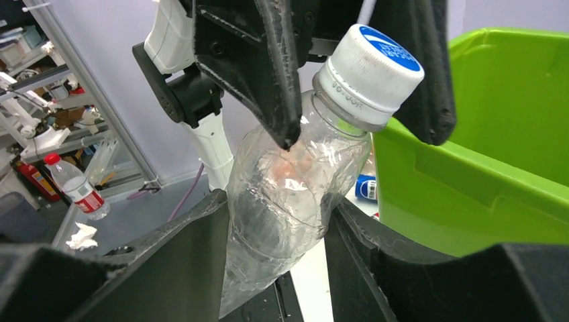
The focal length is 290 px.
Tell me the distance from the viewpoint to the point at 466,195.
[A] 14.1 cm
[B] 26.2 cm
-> [B] 26.2 cm
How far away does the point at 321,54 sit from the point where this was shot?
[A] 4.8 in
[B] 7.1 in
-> [B] 7.1 in
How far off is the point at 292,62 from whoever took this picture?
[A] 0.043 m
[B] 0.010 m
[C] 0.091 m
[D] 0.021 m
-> [C] 0.091 m
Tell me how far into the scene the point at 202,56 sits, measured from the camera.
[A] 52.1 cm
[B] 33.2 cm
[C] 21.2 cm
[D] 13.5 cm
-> [D] 13.5 cm
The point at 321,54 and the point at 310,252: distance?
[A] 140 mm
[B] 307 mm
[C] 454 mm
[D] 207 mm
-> [A] 140 mm
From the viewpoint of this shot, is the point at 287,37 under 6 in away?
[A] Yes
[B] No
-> [A] Yes
